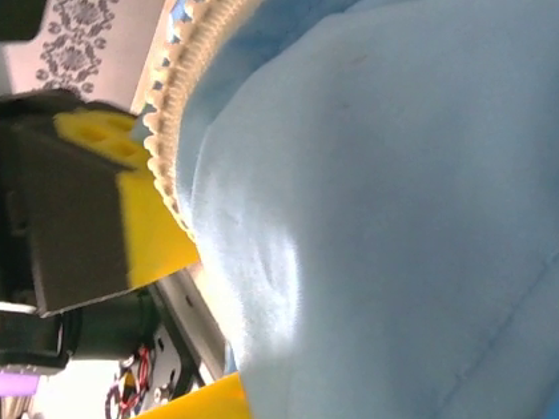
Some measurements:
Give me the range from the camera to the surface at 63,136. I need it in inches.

5.9

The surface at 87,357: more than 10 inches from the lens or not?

Yes.

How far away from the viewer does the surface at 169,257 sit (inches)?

6.1

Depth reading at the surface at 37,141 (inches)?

5.8

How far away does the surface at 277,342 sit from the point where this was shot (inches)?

2.8

